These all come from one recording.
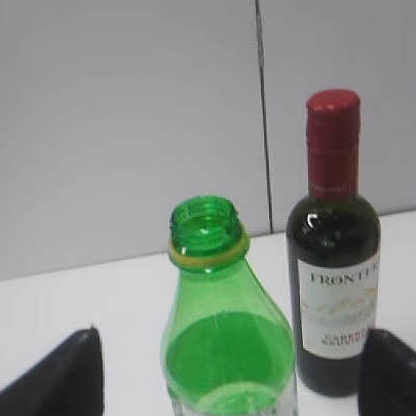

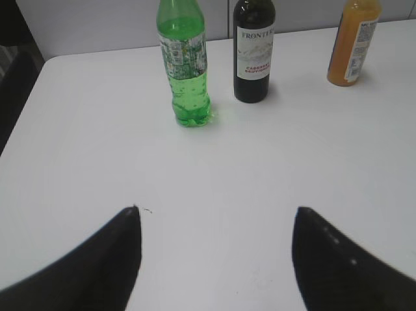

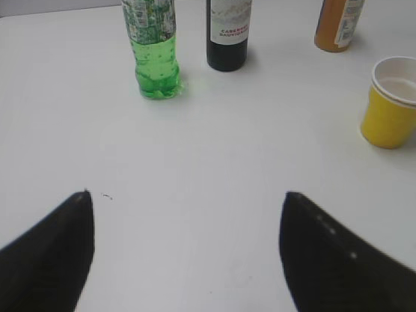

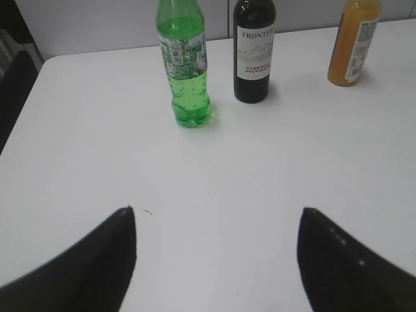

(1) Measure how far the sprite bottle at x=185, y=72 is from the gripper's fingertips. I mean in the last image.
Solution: 0.339 m
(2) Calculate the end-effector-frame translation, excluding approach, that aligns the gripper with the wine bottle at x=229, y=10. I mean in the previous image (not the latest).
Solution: 0.058 m right; 0.041 m up
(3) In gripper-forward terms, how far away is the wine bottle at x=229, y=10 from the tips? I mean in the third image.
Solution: 0.379 m
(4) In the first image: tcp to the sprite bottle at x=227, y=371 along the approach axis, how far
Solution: 0.080 m
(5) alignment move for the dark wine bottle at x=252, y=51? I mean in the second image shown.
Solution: 0.057 m right; 0.039 m up
